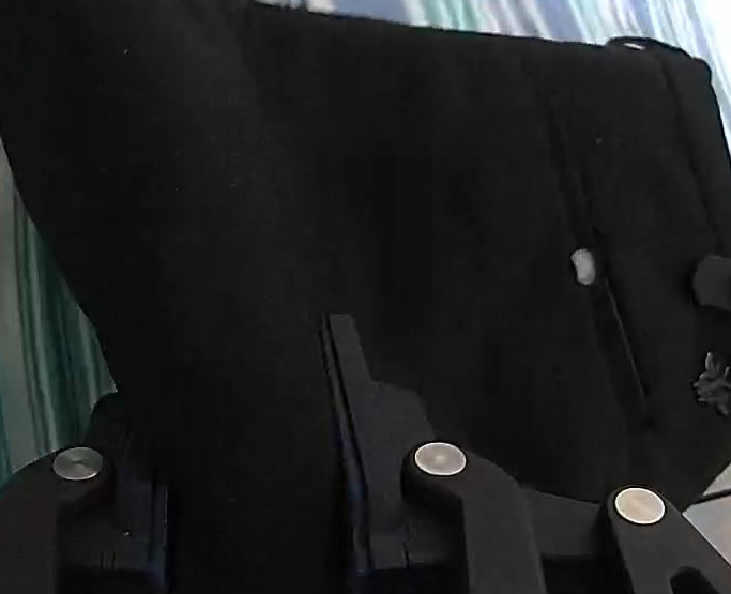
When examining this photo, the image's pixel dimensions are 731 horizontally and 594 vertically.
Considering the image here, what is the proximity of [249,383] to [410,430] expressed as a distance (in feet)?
0.078

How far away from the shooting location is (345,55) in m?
0.216

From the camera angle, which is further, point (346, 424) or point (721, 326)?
point (721, 326)

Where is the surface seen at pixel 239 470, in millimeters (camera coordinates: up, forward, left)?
(-24, 86, 16)

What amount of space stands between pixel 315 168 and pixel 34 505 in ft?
0.490

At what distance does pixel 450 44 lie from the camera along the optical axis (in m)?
0.236

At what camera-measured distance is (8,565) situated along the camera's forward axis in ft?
0.198

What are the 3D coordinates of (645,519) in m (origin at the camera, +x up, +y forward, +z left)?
(-0.029, 0.076, -0.036)

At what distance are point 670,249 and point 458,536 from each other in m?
0.230

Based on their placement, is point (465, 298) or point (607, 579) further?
point (465, 298)

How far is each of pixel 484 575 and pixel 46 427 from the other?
0.405 feet

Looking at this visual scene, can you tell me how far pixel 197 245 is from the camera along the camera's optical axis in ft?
0.313

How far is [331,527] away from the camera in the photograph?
88 mm

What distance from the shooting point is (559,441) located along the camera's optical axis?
22.5cm

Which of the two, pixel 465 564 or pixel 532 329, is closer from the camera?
pixel 465 564

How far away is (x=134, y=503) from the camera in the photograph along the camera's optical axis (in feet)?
0.261

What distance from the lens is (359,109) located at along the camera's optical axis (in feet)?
0.703

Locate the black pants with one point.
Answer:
(326, 227)
